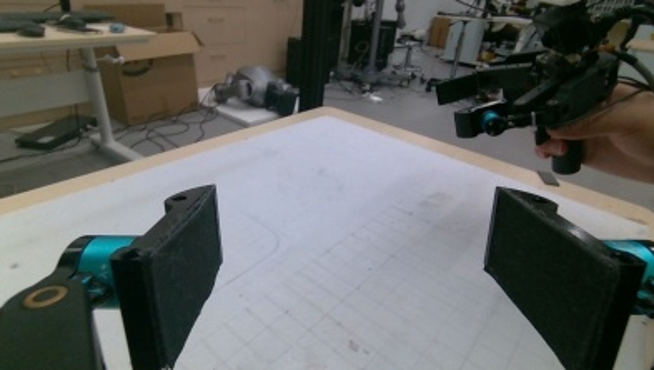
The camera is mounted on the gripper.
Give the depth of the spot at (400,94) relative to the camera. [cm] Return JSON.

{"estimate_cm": 345.0}

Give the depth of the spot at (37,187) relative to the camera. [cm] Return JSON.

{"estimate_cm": 155.4}

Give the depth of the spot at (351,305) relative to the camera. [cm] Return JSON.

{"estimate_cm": 28.6}

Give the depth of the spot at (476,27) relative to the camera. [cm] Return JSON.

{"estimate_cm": 394.5}

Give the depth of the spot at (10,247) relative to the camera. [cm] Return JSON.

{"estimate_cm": 30.9}

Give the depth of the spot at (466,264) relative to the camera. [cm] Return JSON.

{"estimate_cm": 34.4}

